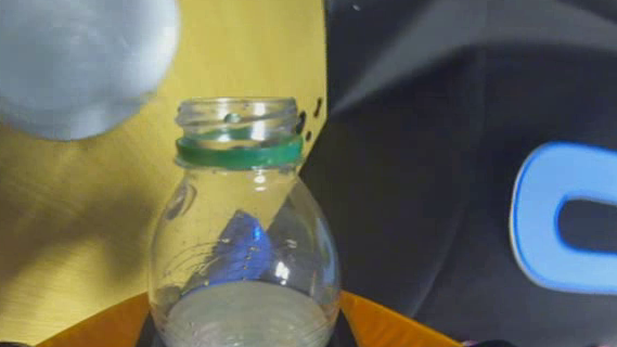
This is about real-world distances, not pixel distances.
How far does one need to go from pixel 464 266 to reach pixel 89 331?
18.92 inches

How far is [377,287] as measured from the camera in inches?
19.40

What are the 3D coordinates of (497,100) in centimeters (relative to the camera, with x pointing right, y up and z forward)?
(29.8, 12.3, 47.0)

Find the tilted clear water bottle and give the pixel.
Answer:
[245,254]

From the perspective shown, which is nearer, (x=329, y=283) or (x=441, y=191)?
(x=329, y=283)

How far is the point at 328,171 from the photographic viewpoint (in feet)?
1.883

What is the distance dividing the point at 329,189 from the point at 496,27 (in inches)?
17.07

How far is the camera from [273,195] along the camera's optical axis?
0.304 ft

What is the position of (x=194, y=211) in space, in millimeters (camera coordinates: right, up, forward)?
(-31, -12, 89)

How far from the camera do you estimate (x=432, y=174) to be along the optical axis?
0.498 meters

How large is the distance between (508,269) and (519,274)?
2.3 cm

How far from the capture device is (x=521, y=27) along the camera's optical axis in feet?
1.504

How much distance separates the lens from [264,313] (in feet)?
0.295

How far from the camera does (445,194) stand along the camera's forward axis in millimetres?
485

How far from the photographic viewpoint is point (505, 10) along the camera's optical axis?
47.1 centimetres

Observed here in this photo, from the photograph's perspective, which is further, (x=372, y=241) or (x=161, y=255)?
(x=372, y=241)

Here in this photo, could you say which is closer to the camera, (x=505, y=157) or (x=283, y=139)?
(x=283, y=139)

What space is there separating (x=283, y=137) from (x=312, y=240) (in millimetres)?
34
